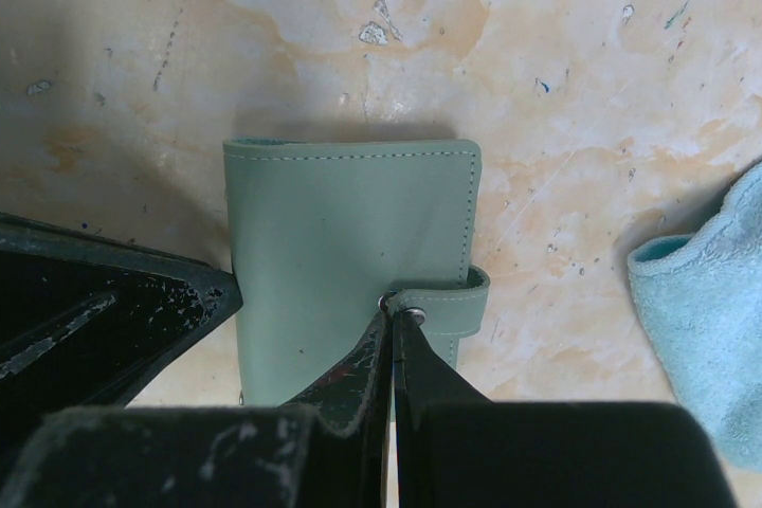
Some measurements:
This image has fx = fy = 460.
**Question:** Which way should I jog the tool to line it up with the light blue towel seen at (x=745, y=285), left or right?
[A] right
[B] left
**Answer:** [A]

**Question:** If I'm looking through this camera, how far away is the light blue towel?
[A] 7.2 inches
[B] 12.0 inches
**Answer:** [A]

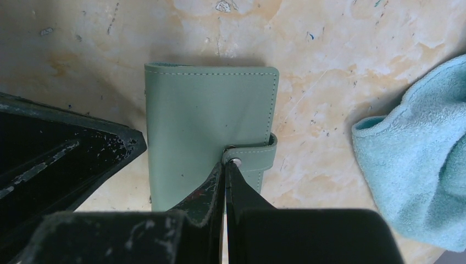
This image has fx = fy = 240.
**Question:** Which way should I jog the tool to line it up with the light blue towel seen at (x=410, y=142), left or right?
[A] left
[B] right
**Answer:** [B]

**Question:** If I'm looking through this camera, how far away is the light blue towel?
[A] 28.3 inches
[B] 3.6 inches
[C] 7.2 inches
[D] 14.3 inches
**Answer:** [C]

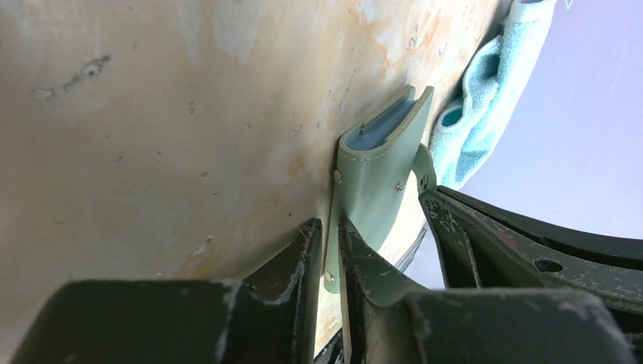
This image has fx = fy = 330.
**Question:** Which way should I jog the tool to line it up with the light blue towel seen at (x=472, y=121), left or right?
[A] right
[B] left
**Answer:** [A]

**Question:** If I'm looking through this camera, how far away is the light blue towel?
[A] 46.8 inches
[B] 11.3 inches
[C] 23.0 inches
**Answer:** [B]

